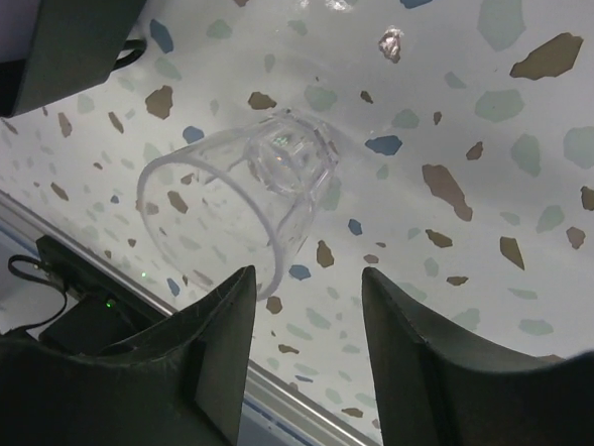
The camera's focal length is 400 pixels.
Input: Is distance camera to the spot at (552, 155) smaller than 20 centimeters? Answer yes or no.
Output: Yes
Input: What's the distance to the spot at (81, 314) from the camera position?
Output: 35.6 centimeters
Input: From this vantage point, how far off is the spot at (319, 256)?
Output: 22.8 centimeters
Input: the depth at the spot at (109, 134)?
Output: 25.8 centimeters
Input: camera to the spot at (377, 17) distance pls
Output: 14.4 centimeters
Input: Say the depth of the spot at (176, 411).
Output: 6.4 centimeters
